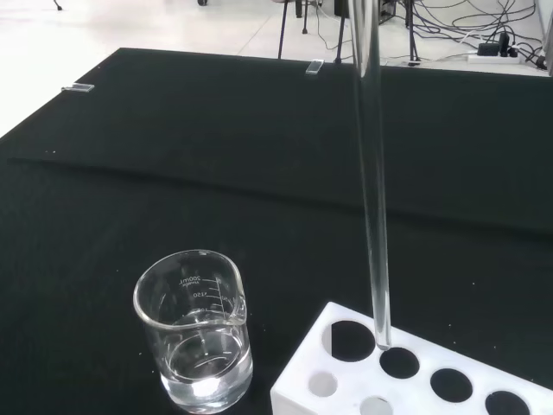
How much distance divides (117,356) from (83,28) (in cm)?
289.2

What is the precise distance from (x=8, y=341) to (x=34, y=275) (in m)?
0.073

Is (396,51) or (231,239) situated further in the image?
(396,51)

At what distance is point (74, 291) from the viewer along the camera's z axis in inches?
18.50

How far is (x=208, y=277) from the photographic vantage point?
37.1 centimetres

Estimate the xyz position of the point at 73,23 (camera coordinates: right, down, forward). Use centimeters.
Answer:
(-114.8, -103.5, 298.4)

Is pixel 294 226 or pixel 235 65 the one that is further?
pixel 235 65

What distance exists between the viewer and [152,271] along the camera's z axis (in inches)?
13.70

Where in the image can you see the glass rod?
[371,173]

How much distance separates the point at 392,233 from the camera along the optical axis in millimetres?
506

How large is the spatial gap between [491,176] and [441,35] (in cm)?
247.8

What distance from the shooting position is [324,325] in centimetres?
31.5

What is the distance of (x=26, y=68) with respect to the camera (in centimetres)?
255.2

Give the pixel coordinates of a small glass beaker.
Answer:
[194, 338]

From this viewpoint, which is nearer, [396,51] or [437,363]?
[437,363]

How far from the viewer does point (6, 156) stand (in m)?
0.652

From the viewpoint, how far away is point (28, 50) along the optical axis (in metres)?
2.721

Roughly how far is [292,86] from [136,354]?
0.469 meters

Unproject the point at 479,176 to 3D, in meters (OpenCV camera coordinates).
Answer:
(0.214, -0.034, 0.567)
